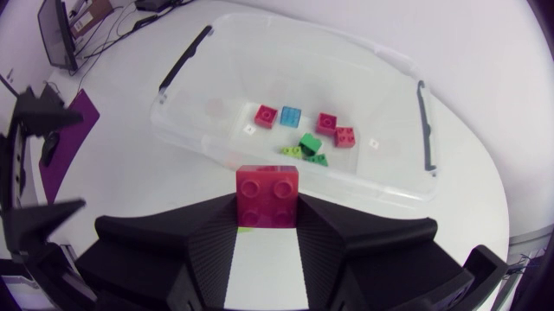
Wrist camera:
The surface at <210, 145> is 17.5 cm above the table.
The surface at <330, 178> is 17.5 cm above the table.
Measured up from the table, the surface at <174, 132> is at 17.7 cm.
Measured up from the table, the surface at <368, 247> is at 26.4 cm.
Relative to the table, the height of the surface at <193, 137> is 17.8 cm.
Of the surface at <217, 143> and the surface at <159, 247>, the surface at <159, 247> is higher.
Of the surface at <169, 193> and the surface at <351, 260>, the surface at <351, 260> is higher.
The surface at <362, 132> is 0.0 cm above the table.
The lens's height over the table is 30.9 cm.
